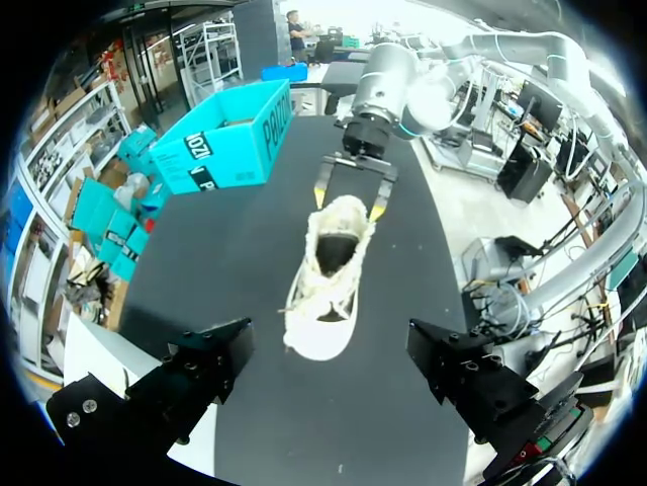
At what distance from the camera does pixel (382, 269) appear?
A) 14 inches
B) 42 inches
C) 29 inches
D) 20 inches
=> A
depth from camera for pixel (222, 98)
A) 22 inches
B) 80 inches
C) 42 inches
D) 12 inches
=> A
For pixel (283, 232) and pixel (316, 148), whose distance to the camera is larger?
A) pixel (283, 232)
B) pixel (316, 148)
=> B
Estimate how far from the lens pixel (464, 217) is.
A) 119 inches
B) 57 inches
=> B
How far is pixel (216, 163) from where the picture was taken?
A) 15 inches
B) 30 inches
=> A
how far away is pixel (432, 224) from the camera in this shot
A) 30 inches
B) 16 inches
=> B
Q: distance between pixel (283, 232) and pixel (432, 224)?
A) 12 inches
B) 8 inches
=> A
